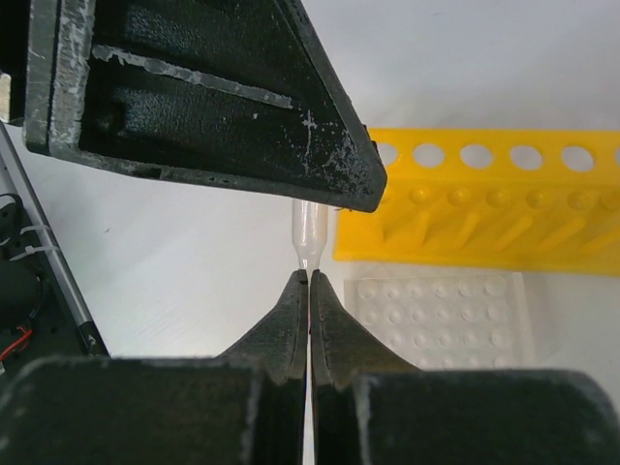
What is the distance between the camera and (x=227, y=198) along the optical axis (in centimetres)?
40.0

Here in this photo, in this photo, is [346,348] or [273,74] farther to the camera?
[273,74]

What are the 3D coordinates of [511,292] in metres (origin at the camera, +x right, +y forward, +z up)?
(0.162, 0.332, -0.048)

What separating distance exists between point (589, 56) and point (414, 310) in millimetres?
293

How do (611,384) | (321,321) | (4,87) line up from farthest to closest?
(611,384) > (321,321) > (4,87)

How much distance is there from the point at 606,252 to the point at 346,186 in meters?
0.301

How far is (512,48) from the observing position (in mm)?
400

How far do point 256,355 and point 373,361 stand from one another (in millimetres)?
22

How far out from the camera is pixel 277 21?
0.322 feet

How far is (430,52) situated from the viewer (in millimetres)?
413

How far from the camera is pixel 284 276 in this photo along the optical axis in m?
0.368

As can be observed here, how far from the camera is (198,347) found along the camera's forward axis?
361 millimetres

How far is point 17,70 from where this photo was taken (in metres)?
0.081

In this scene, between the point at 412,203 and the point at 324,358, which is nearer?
the point at 324,358

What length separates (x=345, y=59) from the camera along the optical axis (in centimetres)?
42.7

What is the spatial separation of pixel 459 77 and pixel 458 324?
0.768 ft

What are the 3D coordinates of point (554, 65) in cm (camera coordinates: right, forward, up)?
(23.1, 38.8, 15.8)
